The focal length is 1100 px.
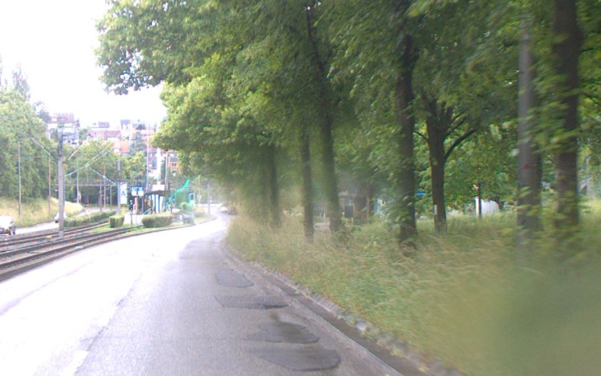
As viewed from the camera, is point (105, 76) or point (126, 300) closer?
point (126, 300)

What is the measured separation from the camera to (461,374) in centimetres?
984

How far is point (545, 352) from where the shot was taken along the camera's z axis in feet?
26.1

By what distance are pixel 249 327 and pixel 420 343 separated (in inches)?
189

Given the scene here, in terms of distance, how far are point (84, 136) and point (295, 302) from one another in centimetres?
5403

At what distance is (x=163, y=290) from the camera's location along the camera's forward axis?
23221 millimetres

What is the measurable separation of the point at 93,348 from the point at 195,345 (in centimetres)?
123

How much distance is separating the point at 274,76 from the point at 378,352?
11861mm

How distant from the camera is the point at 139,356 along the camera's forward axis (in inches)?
483

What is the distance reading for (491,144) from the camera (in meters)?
46.4

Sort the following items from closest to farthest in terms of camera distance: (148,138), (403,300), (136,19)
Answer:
(403,300)
(136,19)
(148,138)

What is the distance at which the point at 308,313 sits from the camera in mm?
17788

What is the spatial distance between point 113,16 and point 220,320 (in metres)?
10.0

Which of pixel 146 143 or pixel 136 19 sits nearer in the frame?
pixel 136 19

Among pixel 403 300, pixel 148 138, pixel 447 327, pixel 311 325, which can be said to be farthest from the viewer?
pixel 148 138

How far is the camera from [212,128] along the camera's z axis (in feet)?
129

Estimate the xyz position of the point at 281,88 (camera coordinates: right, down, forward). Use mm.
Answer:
(-408, -1973, 23060)

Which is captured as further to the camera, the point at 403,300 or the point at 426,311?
the point at 403,300

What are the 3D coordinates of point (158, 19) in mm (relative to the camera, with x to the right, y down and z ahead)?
(-3072, -3469, 23763)

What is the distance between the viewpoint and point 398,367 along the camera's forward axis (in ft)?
35.7

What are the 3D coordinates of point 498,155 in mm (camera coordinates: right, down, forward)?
(8063, -1260, 46158)

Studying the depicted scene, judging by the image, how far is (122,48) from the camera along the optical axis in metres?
23.8

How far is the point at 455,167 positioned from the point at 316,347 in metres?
39.4
